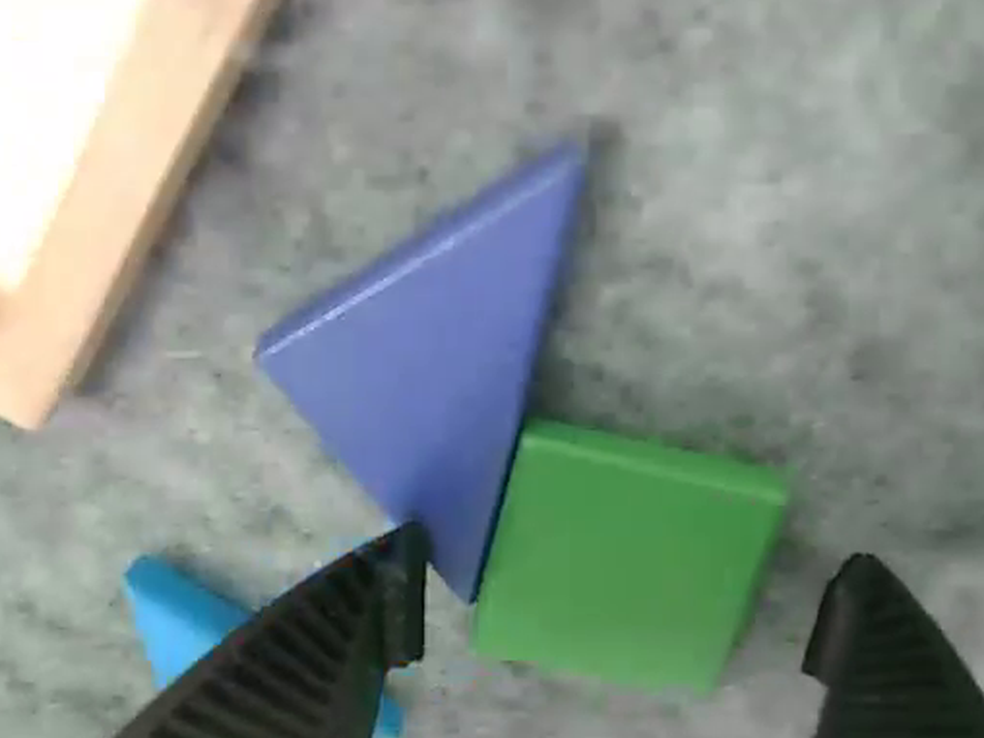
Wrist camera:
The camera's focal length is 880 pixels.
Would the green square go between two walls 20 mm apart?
no
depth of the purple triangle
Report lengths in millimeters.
103 mm from the camera.
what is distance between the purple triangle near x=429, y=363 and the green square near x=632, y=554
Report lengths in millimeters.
Looks like 35 mm.
